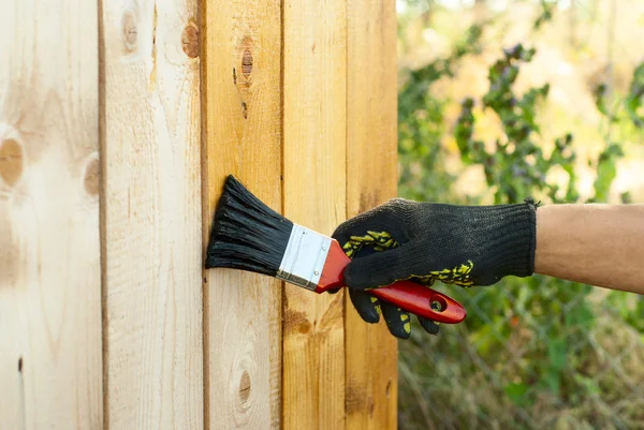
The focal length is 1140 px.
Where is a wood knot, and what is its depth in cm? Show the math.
Pixel: (92, 177)
Edge pixels: (91, 194), (93, 159)
Span in the image = √((93 − 91)² + (194 − 159)²) = 35 px
True span ≈ 2.7 cm
Depth = focal length × true span / span in the image = 1140 × 2.7 / 35 = 87.9 cm
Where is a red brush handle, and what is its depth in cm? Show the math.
Pixel: (394, 292)
Edge pixels: (324, 266), (464, 316)
Span in the image = √((464 − 324)² + (316 − 266)²) = 149 px
True span ≈ 13.1 cm
Depth = focal length × true span / span in the image = 1140 × 13.1 / 149 = 100.2 cm
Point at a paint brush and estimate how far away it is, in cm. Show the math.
Pixel: (302, 254)
Edge pixels: (214, 220), (463, 319)
Span in the image = √((463 − 214)² + (319 − 220)²) = 268 px
True span ≈ 23.0 cm
Depth = focal length × true span / span in the image = 1140 × 23.0 / 268 = 97.8 cm
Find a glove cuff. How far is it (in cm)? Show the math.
Pixel: (510, 240)
Edge pixels: (502, 277), (517, 204)
Span in the image = √((517 − 502)² + (277 − 204)²) = 75 px
True span ≈ 6.7 cm
Depth = focal length × true span / span in the image = 1140 × 6.7 / 75 = 101.8 cm
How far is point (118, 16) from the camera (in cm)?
89.1
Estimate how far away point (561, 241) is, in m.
1.034
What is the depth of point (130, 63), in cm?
90.0
